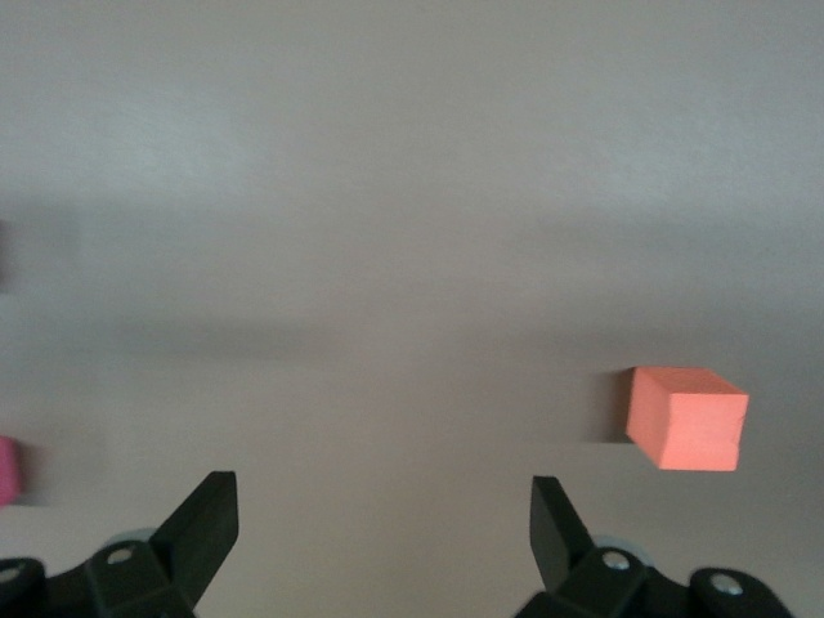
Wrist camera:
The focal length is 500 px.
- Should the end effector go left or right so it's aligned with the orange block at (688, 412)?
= right
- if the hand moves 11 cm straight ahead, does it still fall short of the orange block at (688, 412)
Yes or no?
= Yes.
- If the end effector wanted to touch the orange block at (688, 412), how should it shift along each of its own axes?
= Right: 21.1 cm, then down: 2.8 cm, then forward: 20.0 cm.
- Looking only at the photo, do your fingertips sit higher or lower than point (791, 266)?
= Lower.
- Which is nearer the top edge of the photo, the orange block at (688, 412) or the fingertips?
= The orange block at (688, 412).
